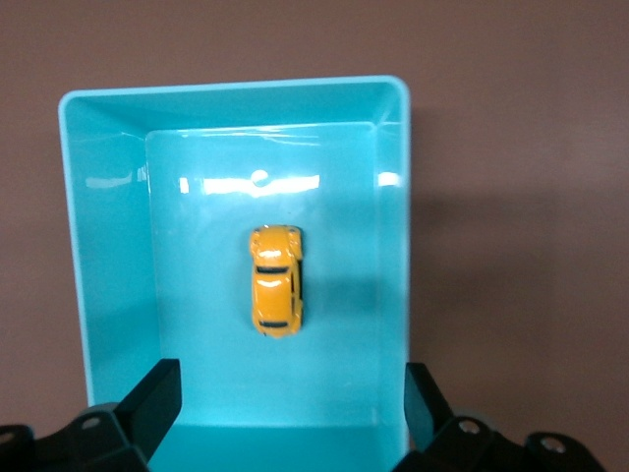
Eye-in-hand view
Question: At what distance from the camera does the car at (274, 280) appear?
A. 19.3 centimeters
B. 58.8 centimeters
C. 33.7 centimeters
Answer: C. 33.7 centimeters

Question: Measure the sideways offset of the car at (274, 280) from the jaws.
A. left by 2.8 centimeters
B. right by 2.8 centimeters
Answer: A. left by 2.8 centimeters

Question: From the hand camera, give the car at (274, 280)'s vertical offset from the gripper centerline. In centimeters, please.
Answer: up by 1.1 centimeters

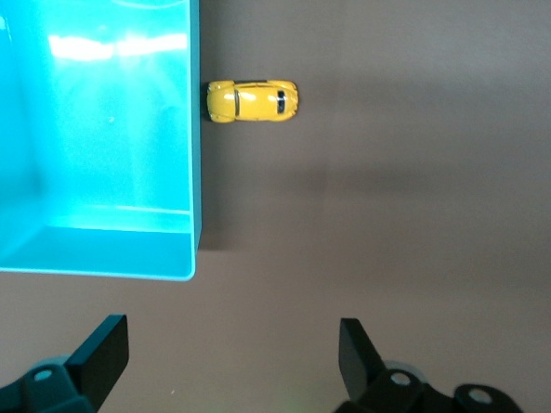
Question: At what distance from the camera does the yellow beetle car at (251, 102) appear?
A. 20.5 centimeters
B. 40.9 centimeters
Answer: B. 40.9 centimeters

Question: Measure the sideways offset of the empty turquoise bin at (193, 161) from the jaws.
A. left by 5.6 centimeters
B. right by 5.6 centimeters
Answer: A. left by 5.6 centimeters

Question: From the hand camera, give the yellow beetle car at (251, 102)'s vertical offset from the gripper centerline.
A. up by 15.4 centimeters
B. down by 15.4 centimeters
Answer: A. up by 15.4 centimeters

